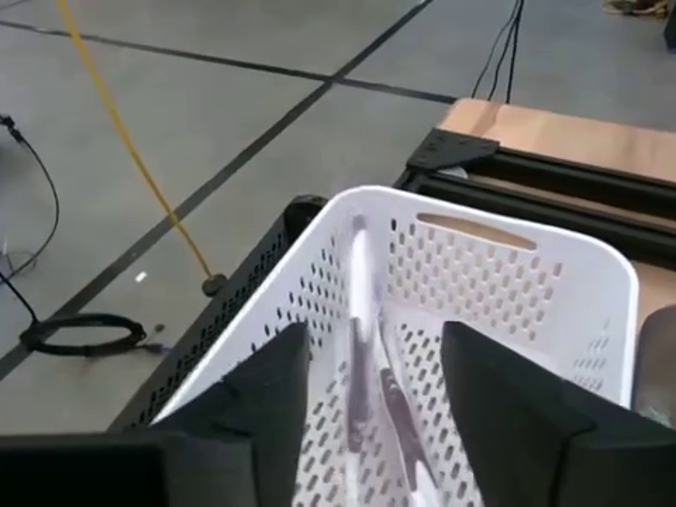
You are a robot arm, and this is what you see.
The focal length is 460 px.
Figure out whether the wrapped brush located at x=362, y=338 or the point at x=535, y=89 is nearer the camera.
Answer:
the wrapped brush located at x=362, y=338
Please tell me whether the point at x=368, y=280 or the point at x=197, y=23 is farther from the camera.
Answer:
the point at x=197, y=23
What's the camera's distance to the point at x=224, y=21?
Answer:
318.9 cm
